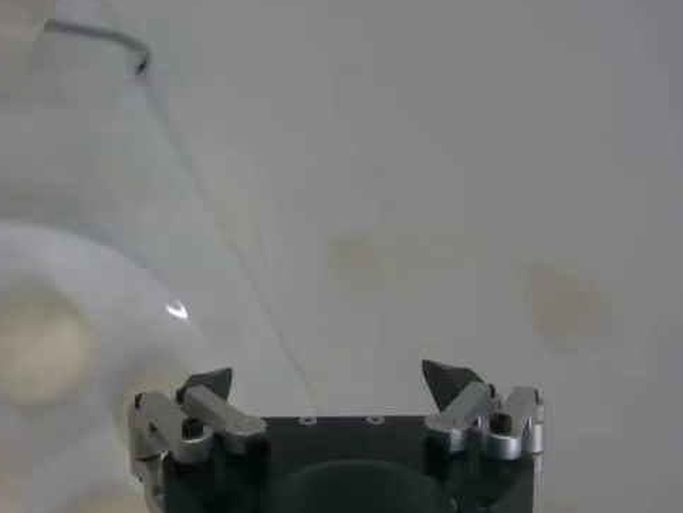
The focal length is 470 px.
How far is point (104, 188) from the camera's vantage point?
1.695 ft

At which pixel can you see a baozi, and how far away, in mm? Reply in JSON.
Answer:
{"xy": [29, 344], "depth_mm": 326}

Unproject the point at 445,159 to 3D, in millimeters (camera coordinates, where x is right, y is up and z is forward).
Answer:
(116, 109, 543)

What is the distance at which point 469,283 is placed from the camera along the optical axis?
552 mm

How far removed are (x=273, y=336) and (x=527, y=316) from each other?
0.314 metres

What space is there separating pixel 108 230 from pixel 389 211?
31.7 centimetres

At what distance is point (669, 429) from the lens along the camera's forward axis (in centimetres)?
52.1

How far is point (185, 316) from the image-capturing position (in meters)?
0.501

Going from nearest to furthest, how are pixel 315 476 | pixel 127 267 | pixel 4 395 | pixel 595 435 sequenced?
pixel 315 476 → pixel 4 395 → pixel 127 267 → pixel 595 435

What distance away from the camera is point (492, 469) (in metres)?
0.144

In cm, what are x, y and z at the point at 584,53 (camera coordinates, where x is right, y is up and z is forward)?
(24.7, 20.7, 49.7)

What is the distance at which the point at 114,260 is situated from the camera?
459 mm

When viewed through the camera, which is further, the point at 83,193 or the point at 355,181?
the point at 355,181

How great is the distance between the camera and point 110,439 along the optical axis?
33.7 cm

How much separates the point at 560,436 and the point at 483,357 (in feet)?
0.405

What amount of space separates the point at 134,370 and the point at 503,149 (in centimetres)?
43.8

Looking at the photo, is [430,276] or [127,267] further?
[430,276]

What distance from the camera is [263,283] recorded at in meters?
0.616
